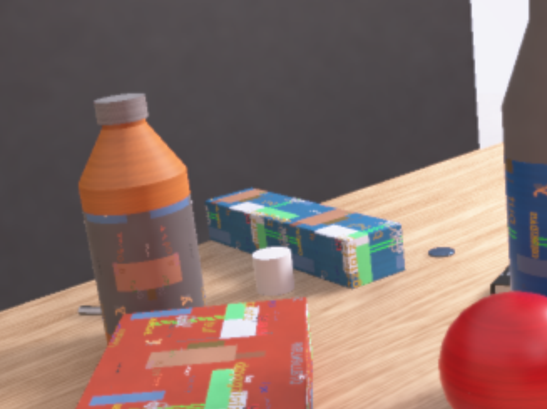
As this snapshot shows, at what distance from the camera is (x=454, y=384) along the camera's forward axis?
1.316ft

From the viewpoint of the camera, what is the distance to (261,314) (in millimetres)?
513

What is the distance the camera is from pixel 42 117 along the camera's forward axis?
37.96 inches

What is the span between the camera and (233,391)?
0.423 metres

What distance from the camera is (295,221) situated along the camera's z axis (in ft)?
2.235

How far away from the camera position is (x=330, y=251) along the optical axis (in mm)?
639
